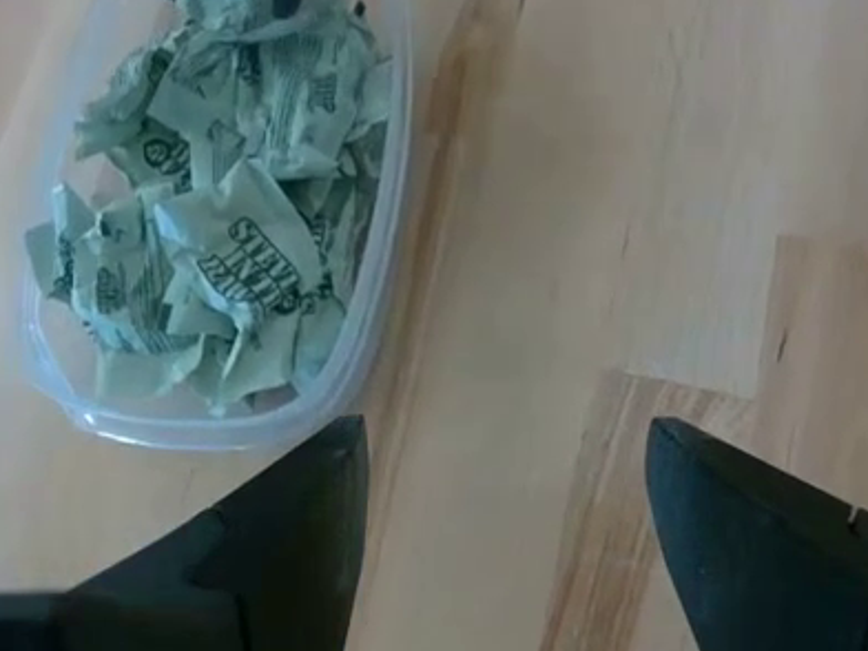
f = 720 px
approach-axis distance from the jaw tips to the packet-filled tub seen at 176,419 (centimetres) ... 6.6
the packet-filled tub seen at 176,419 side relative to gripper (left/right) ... left
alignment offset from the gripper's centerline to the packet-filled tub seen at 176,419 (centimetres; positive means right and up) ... (-7.9, -3.0)
